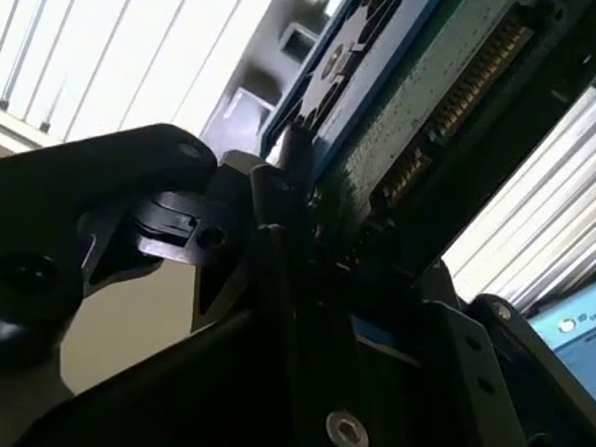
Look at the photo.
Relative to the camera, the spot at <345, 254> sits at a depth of 11.1 centimeters.
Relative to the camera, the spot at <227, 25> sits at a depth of 46.3 centimeters.
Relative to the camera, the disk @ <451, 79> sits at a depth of 9.9 centimeters.
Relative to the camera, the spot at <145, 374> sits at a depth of 7.2 centimeters.
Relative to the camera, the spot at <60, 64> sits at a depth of 49.2 centimeters.
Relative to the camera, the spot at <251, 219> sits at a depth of 11.3 centimeters.
